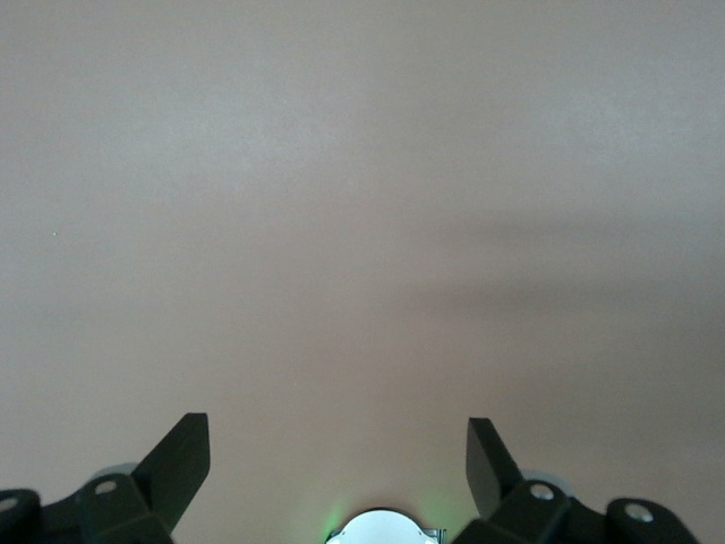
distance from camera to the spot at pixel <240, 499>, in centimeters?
72.1 centimeters
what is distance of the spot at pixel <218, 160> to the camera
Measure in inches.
23.5 inches
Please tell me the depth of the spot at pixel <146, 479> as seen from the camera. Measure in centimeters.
11.4 centimeters
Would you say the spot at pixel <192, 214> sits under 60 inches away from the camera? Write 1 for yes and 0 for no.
1
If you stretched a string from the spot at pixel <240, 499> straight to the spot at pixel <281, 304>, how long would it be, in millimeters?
347 millimeters
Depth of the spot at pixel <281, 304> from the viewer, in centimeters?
64.1 centimeters
